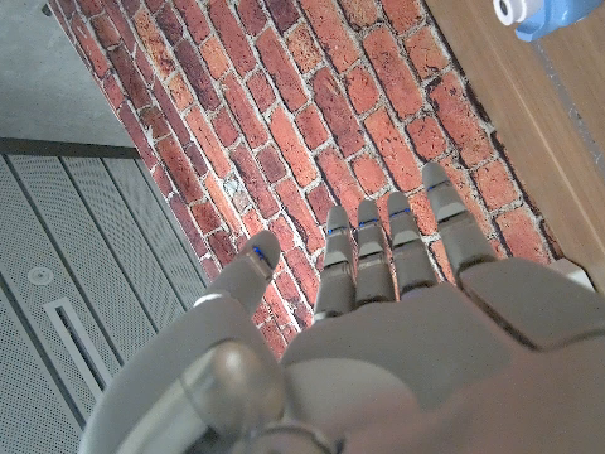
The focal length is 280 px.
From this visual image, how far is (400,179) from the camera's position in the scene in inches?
23.91

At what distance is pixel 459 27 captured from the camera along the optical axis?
0.448 meters

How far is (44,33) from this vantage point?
105.5cm

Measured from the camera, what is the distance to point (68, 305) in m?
1.222

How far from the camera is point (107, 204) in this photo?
5.121 feet

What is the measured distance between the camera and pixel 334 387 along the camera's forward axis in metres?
0.058

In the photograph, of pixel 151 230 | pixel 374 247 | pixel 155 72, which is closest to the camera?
pixel 374 247

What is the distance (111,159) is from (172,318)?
0.912m

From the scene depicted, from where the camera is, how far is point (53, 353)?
1121mm

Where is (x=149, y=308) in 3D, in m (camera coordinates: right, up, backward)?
(-0.753, -0.374, -1.457)

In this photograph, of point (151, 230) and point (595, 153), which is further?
point (151, 230)

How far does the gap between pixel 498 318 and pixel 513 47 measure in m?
0.411

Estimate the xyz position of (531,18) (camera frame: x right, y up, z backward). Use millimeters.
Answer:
(182, 152, -211)

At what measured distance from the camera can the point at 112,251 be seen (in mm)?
1459

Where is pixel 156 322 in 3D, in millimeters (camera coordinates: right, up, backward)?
(-715, -437, -1452)

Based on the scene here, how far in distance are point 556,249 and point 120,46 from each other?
1195mm

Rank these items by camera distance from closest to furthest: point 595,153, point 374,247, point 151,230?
point 374,247, point 595,153, point 151,230

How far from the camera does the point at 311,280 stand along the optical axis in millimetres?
740

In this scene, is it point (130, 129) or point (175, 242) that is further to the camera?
point (175, 242)

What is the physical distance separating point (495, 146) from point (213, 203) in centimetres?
71.5

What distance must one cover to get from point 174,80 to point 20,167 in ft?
3.415

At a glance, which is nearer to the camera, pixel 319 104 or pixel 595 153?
pixel 595 153

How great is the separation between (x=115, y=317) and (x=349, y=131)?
51.03 inches
